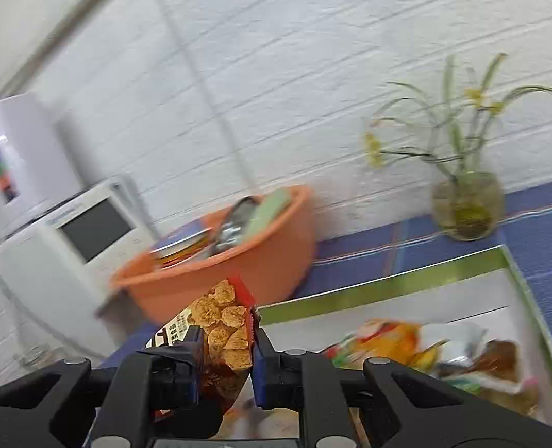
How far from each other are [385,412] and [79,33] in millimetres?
897

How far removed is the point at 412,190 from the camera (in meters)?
0.596

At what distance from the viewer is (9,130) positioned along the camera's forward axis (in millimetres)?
633

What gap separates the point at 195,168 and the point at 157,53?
24.1cm

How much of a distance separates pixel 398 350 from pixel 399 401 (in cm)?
17.6

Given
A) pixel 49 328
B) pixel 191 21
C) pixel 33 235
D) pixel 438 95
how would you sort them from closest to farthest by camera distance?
pixel 438 95 < pixel 191 21 < pixel 33 235 < pixel 49 328

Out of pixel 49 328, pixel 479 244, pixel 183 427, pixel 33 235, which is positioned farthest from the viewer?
pixel 49 328

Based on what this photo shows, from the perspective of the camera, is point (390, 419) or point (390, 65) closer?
point (390, 419)

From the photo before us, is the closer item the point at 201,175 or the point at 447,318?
the point at 447,318

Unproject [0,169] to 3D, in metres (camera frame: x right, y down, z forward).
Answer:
(-0.582, -0.125, 0.662)

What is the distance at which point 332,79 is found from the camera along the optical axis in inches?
22.53

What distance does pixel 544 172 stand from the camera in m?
0.491

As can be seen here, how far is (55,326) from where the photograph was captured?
0.790 meters

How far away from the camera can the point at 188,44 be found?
0.630 metres

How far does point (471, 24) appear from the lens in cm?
45.1

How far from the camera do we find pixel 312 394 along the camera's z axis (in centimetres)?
7.4

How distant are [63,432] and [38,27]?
997 millimetres

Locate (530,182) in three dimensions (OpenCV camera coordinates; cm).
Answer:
(40.3, -6.8, 50.7)

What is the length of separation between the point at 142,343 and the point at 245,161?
367 millimetres

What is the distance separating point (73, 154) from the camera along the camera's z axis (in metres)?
0.854

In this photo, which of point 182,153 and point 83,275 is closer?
point 83,275

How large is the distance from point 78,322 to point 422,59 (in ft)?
2.693

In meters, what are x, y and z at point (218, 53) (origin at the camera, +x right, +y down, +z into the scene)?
(-0.092, -0.298, 0.619)
